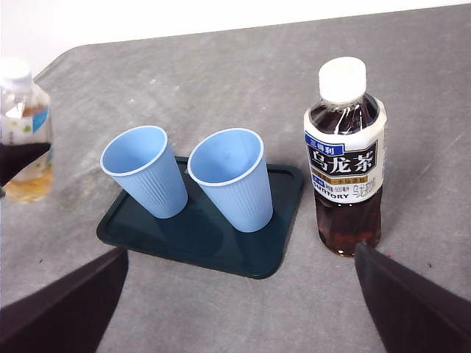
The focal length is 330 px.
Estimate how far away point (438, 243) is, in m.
0.339
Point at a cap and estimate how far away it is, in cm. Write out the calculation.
Pixel: (342, 75)
Edge pixels: (319, 80), (366, 80)
Apparent size = 366 - 319 = 47 px
Actual size: about 3.1 cm
Depth = focal length * actual size / apparent size = 330 * 3.1 / 47 = 21.8 cm
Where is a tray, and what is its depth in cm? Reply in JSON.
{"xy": [196, 237], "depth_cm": 41.8}
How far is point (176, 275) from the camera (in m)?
0.393
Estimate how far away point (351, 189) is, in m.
0.268
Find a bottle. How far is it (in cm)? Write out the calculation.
Pixel: (346, 124)
Edge pixels: (307, 156), (384, 156)
Apparent size = 384 - 307 = 77 px
Actual size: about 5.7 cm
Depth = focal length * actual size / apparent size = 330 * 5.7 / 77 = 24.4 cm
